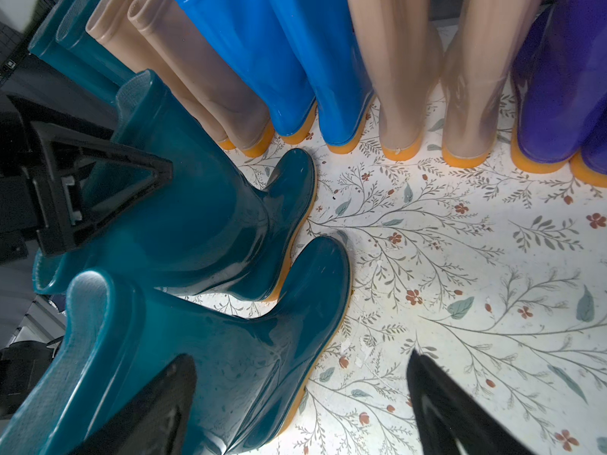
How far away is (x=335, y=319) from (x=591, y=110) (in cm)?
31.5

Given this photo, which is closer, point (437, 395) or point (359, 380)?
point (437, 395)

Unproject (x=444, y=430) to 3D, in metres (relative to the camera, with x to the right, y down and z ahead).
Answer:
(0.043, 0.057, 0.078)

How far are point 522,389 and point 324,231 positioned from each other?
274 millimetres

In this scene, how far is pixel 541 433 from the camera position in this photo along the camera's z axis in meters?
0.241

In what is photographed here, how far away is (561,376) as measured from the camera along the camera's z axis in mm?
249

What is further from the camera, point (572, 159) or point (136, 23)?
point (572, 159)

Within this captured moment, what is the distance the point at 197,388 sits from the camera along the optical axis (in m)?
0.166

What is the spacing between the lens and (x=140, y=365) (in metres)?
0.126

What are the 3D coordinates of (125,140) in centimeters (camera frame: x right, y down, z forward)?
(-12.0, -5.5, 17.3)

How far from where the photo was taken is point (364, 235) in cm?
37.2

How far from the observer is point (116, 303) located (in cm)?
11.5

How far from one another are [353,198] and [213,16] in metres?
0.276

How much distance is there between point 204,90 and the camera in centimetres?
36.4

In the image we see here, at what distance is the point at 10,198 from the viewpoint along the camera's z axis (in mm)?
126

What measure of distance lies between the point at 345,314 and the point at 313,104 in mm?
340

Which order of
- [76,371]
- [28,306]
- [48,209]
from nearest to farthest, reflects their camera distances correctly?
[76,371]
[48,209]
[28,306]
